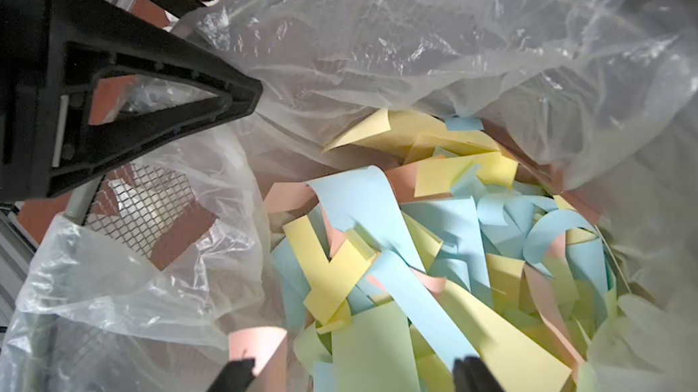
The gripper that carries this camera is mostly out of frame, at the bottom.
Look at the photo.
Where along the depth axis is the blue note strip located at column 410, row 294, counting from the camera in millimetres?
=> 235mm
If the end effector travels 100mm straight along where it's pointed, does it stop short of the yellow sticky note located at column 531, row 375?
=> no
How far is the yellow sticky note located at column 531, row 375 displaced sideways from the gripper fingers in millimetres?
=> right: 82mm
Which way is the blue note strip located at column 410, row 294 from the fingertips, left or right, and how far in millimetres?
=> right: 27mm
